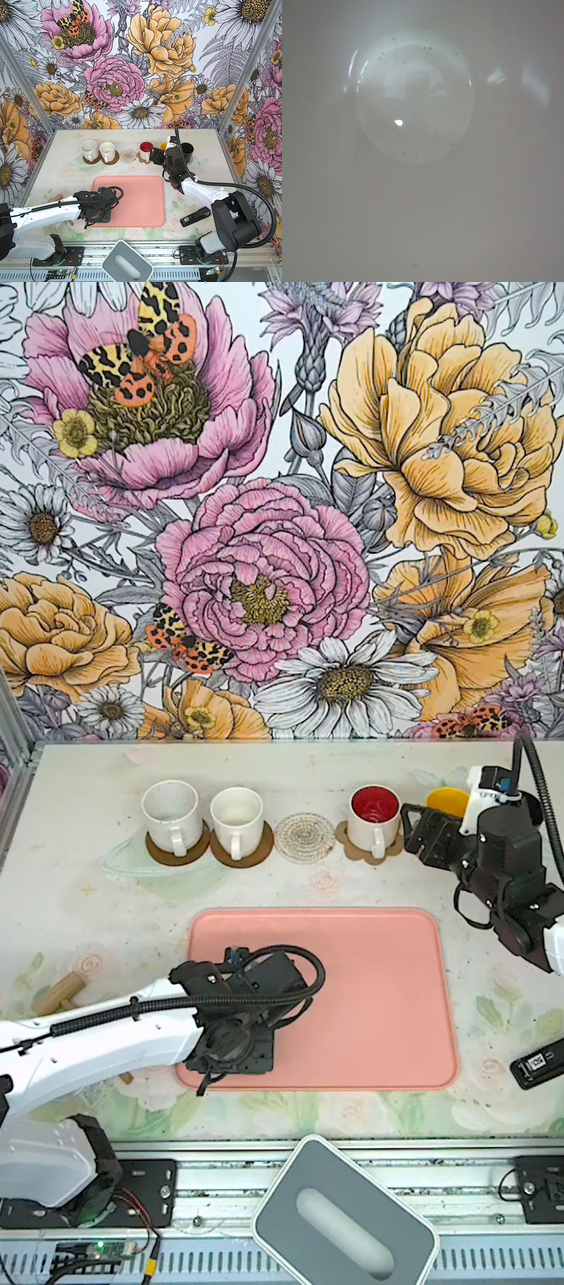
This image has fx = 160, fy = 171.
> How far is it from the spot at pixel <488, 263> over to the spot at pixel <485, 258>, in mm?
Approx. 7 mm.
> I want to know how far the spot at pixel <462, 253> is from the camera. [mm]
Approx. 70 mm.
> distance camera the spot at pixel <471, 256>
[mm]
Approx. 66 mm.
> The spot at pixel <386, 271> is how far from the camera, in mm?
Approx. 78 mm.
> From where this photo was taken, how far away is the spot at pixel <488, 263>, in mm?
Approx. 86 mm.
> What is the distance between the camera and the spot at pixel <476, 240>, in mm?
Approx. 82 mm.
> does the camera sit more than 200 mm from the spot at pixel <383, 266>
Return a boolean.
False
